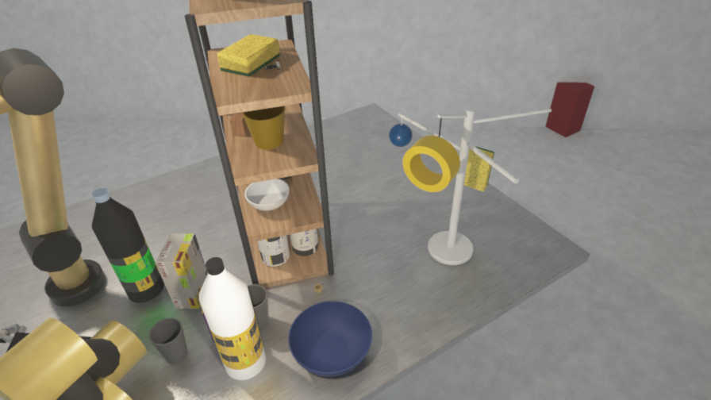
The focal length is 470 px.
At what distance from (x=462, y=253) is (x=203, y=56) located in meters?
0.79

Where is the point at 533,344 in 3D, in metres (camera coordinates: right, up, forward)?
(0.790, -0.643, 2.096)

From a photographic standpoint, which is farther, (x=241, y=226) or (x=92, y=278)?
(x=92, y=278)

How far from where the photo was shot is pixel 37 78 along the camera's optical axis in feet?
2.89

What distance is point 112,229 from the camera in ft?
3.30

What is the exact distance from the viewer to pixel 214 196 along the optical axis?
1.46m

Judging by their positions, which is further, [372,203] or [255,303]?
[372,203]

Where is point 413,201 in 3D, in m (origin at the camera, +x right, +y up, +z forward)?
(0.173, -0.004, 1.422)

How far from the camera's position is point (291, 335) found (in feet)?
3.33

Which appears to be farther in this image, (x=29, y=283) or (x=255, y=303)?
(x=29, y=283)

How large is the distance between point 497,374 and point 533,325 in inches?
12.70

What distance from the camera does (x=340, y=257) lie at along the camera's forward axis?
4.107 feet

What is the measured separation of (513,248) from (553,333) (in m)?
1.10

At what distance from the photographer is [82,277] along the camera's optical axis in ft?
3.79

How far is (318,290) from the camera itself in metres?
1.16

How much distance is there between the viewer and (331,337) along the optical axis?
1059mm

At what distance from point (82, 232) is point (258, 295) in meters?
0.64
